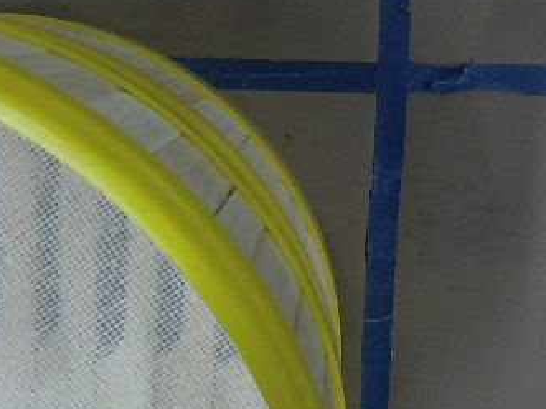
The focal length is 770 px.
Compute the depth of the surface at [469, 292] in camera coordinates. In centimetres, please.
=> 26.2
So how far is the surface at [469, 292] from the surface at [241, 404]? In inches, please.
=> 4.4
